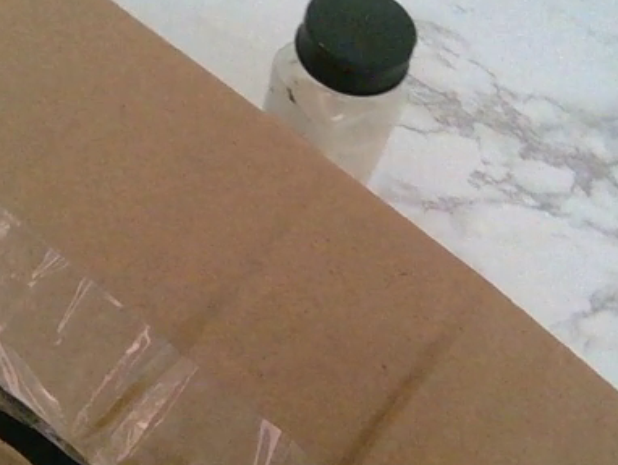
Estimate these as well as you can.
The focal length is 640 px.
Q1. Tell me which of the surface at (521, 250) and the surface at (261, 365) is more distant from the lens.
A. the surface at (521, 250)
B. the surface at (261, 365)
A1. A. the surface at (521, 250)

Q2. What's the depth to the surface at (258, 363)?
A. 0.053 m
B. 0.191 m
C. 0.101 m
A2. C. 0.101 m

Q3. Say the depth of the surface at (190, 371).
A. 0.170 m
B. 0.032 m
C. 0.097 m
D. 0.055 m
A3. C. 0.097 m

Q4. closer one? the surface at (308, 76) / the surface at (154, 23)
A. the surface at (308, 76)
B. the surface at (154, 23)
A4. A. the surface at (308, 76)

